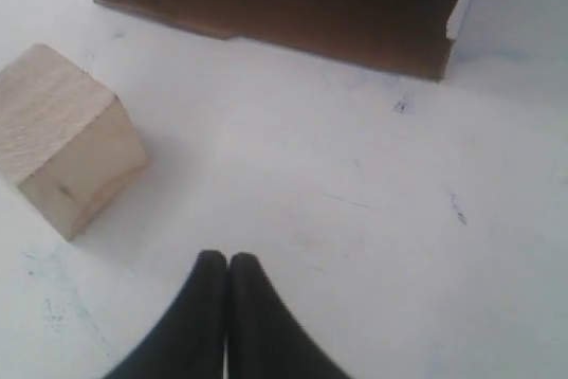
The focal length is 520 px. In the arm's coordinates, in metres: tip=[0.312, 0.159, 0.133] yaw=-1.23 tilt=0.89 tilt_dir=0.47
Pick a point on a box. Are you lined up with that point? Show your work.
Box: pixel (383, 11)
Spot straight below the gripper: (266, 374)
Error right in the image ≈ 0.080 m
Error up in the image ≈ 0.214 m
Image right, in the arm's axes = (cos(yaw), sin(yaw)) = (cos(-1.23), sin(-1.23)) = (0.334, -0.942)
Image up, in the arm's axes = (-sin(yaw), cos(yaw)) = (0.942, 0.334)
Move = error right * image right + error up * image up = 0.080 * (0.334, -0.942) + 0.214 * (0.942, 0.334) = (0.228, -0.004) m
Goal = tip + move = (0.312, 0.159) + (0.228, -0.004) = (0.540, 0.155) m
Length of the move = sqrt(0.228^2 + (-0.004)^2) = 0.228 m
Lined up (within 0.02 m)? 0.228 >= 0.02, so no
